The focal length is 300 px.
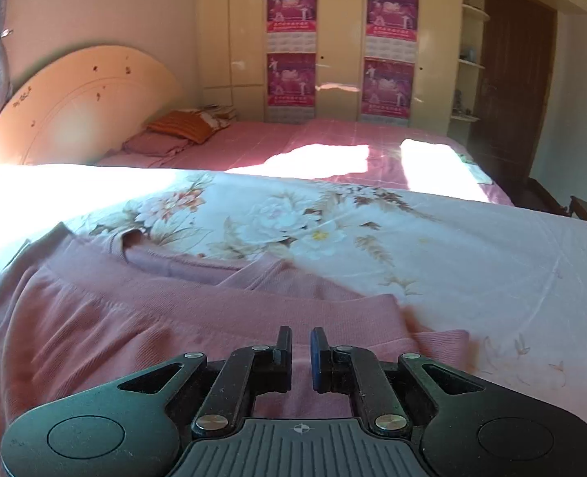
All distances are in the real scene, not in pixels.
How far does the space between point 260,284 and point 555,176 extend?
320.8 centimetres

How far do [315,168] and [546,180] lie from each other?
273.3 centimetres

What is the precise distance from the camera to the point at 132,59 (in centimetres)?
140.4

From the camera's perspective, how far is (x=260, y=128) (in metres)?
1.840

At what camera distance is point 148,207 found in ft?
1.278

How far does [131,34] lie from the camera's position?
136.4cm

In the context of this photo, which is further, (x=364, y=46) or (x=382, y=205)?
(x=364, y=46)

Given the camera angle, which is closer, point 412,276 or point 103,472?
point 103,472

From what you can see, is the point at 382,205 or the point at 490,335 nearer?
the point at 490,335

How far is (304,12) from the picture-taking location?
72.45 inches

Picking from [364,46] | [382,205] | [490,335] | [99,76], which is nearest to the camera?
[490,335]

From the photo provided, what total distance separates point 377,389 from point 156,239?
0.319 meters

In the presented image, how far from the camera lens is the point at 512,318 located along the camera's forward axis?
21.6 cm

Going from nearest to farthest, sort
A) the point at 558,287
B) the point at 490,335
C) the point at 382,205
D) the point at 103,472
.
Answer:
the point at 103,472 → the point at 490,335 → the point at 558,287 → the point at 382,205

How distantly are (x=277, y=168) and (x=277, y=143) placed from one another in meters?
0.503

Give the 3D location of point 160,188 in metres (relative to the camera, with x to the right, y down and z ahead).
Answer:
(-0.205, -0.080, 0.436)

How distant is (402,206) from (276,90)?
2214 millimetres

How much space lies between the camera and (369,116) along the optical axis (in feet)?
7.282

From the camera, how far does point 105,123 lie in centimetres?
135.0

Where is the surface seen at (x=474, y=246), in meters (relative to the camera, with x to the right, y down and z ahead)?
(0.203, 0.006, 0.300)

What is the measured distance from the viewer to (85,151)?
1247 millimetres

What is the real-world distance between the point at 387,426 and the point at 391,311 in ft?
0.620

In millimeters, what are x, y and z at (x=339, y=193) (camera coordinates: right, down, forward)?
(58, -59, 387)
